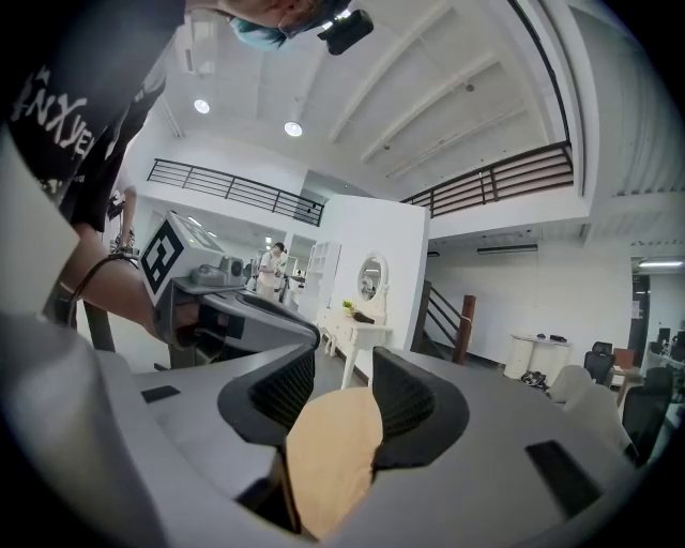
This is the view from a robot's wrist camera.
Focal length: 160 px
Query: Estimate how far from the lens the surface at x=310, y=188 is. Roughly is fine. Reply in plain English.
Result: The surface at x=310, y=188 lies at roughly 6.0 meters from the camera.
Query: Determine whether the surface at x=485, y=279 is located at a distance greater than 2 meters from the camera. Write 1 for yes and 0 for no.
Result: 1
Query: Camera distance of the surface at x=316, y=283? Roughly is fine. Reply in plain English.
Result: The camera sees the surface at x=316, y=283 at a depth of 3.3 meters.
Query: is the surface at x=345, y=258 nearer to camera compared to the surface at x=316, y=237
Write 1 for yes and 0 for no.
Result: 1
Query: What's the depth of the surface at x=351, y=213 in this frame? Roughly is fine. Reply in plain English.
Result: From the viewpoint of this photo, the surface at x=351, y=213 is 3.2 meters away.
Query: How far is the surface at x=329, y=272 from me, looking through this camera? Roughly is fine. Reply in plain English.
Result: From the viewpoint of this photo, the surface at x=329, y=272 is 3.1 meters away.
